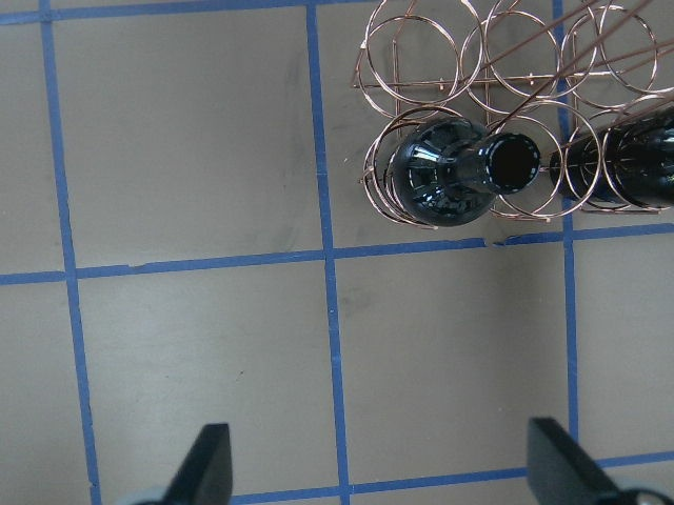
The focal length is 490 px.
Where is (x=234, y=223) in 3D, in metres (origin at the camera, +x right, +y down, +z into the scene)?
(-0.104, -0.025, 0.466)

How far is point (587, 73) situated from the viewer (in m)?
0.410

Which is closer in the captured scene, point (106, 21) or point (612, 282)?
point (106, 21)

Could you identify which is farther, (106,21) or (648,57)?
(648,57)

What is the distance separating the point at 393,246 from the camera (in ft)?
1.559

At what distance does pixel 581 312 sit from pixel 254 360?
1.085 feet

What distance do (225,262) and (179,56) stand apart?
0.197m

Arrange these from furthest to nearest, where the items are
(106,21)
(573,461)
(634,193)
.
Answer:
1. (106,21)
2. (634,193)
3. (573,461)

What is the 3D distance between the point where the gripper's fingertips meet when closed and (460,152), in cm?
17.0

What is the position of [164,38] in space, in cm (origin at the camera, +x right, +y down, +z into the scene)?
(-16.5, -19.6, 44.9)

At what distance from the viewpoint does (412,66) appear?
18.28 inches

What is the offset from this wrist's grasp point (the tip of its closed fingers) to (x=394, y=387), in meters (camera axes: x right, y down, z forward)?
(0.040, 0.078, 0.326)

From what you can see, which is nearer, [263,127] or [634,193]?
[634,193]

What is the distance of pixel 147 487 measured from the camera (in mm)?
480

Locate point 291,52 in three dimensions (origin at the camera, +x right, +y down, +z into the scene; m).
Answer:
(-0.049, -0.185, 0.457)

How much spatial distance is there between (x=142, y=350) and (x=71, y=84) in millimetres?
258

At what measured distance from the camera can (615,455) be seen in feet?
1.650

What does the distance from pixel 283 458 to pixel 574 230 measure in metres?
0.367

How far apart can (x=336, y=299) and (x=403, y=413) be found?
135 millimetres

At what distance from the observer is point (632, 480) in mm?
506

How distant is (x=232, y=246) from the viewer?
46.7 cm

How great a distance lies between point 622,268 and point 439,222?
0.911 ft

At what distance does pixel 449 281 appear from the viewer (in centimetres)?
48.1

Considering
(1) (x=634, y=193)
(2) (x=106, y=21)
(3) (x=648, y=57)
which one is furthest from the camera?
(3) (x=648, y=57)

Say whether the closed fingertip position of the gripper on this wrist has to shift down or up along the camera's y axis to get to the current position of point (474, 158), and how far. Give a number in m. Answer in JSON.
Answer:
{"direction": "up", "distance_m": 0.104}

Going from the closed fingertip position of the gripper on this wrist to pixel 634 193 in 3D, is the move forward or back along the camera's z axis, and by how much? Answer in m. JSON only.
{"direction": "forward", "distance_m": 0.193}

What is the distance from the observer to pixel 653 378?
1.637ft
